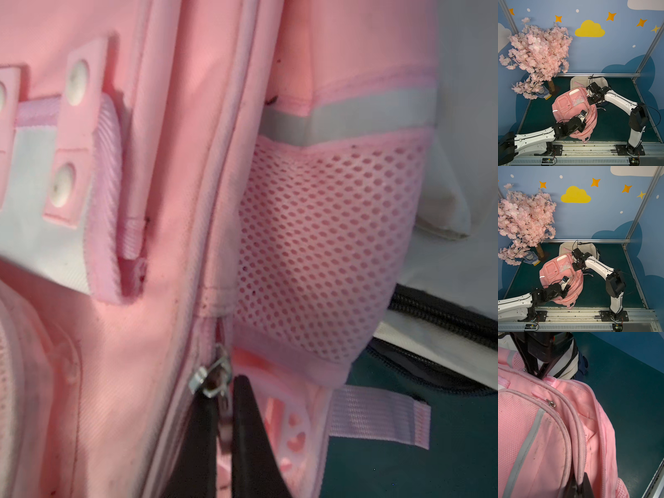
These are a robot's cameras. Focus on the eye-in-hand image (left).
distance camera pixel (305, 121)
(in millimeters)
It's about 88 mm away.
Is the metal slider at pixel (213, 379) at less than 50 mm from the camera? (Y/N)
N
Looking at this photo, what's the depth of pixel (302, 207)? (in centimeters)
It's roughly 9.1 cm from the lens.
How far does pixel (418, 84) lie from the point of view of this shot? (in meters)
0.077 m, roughly.
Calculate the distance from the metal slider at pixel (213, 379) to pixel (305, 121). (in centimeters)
My estimate is 7.6 cm.
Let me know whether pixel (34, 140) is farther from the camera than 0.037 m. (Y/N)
Y
